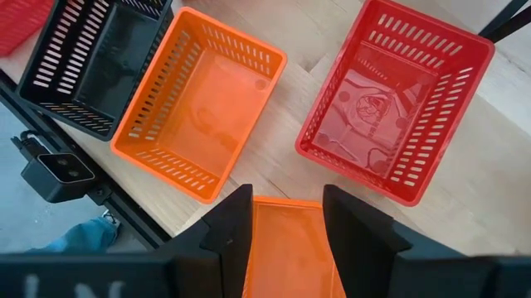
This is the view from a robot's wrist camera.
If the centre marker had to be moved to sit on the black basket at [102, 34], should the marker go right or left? left
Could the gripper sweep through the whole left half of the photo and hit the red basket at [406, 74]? no
